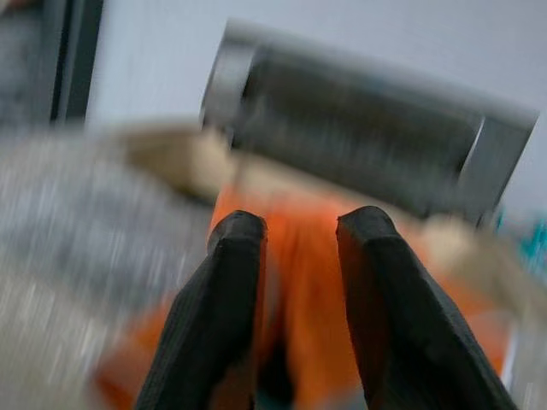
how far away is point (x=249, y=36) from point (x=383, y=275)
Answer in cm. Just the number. 45.6
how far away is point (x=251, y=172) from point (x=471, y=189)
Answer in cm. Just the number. 26.7
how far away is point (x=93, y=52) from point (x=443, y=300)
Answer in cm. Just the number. 83.1
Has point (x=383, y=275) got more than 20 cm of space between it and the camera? no
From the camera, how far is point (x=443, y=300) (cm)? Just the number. 6.4
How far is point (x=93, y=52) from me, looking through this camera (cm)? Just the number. 71.3
